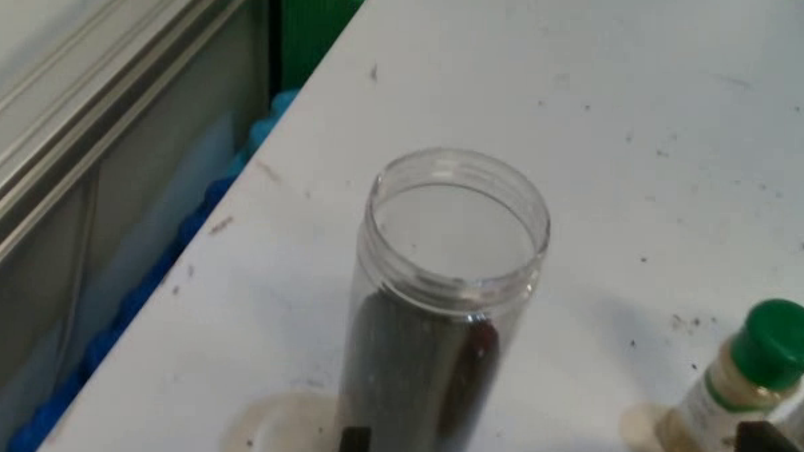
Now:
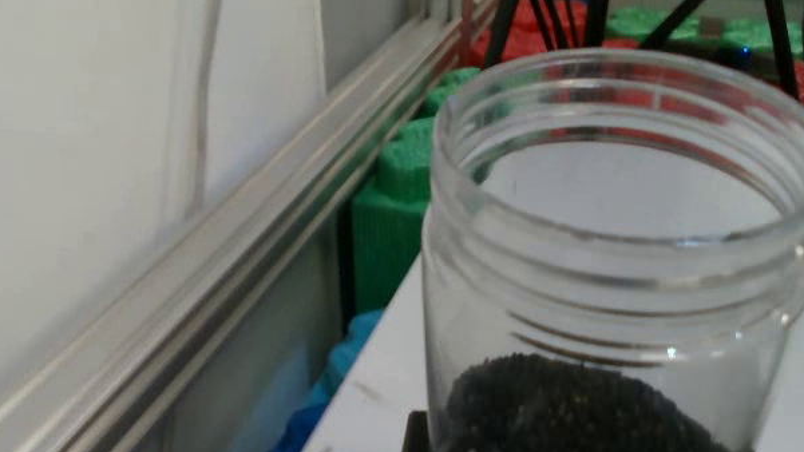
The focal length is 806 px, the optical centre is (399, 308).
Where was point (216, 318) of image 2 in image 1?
[137, 87]
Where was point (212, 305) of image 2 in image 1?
[133, 74]
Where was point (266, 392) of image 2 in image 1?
[190, 157]
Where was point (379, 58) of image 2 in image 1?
out of view
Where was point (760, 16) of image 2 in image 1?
out of view
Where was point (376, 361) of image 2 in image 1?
[280, 147]
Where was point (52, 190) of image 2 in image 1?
out of view
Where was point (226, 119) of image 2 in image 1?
out of view
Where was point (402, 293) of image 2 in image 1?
[311, 84]
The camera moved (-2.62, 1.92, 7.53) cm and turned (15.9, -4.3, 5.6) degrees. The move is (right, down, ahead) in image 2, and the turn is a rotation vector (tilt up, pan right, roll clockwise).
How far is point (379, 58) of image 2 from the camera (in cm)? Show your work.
In image 1: out of view, so can't triangulate
Depth ≈ 89.6 cm
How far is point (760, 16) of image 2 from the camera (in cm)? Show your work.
In image 1: out of view, so can't triangulate
Depth ≈ 118.4 cm
